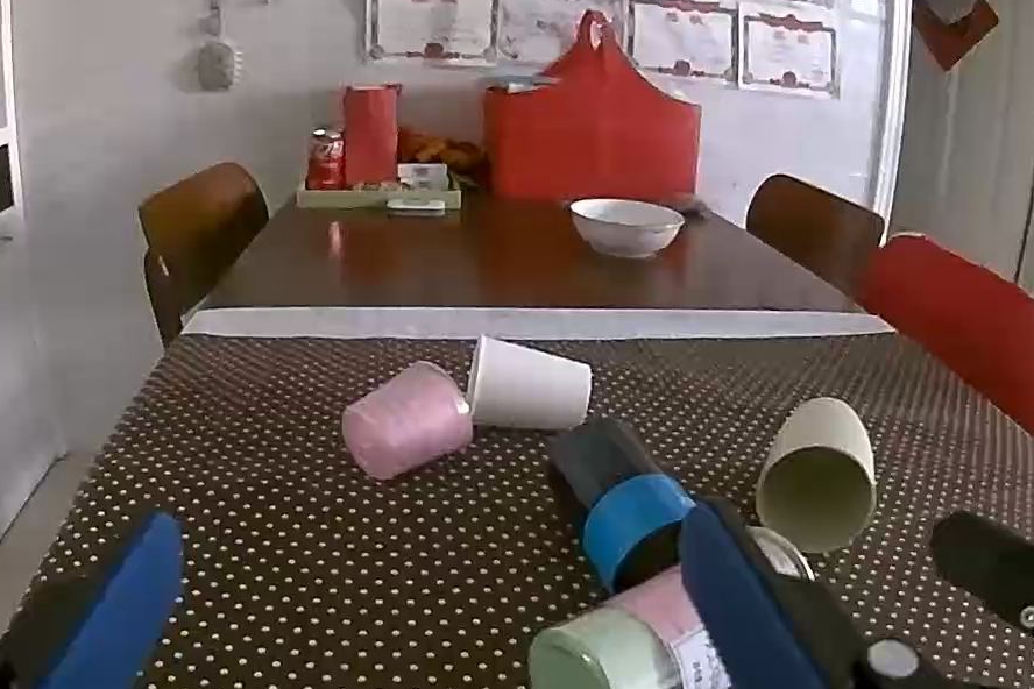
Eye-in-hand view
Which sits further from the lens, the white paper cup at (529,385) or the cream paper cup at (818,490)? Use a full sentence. Checking the cream paper cup at (818,490) against the white paper cup at (529,385), the farther from the camera turns out to be the white paper cup.
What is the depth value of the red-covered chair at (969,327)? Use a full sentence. From where the picture was taken, the red-covered chair at (969,327) is about 748 millimeters away.
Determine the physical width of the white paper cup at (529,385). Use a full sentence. To fit around the white paper cup at (529,385), the fingers should spread 61 millimeters.
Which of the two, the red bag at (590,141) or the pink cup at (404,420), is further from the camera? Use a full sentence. Out of the red bag at (590,141) and the pink cup at (404,420), the one further from the camera is the red bag.
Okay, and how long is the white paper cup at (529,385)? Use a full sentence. Measured end to end, the white paper cup at (529,385) is approximately 95 millimeters.
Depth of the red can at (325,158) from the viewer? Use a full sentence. The red can at (325,158) appears at a camera distance of 1334 millimeters.
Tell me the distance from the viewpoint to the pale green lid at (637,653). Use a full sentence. The camera sees the pale green lid at (637,653) at a depth of 264 millimeters.
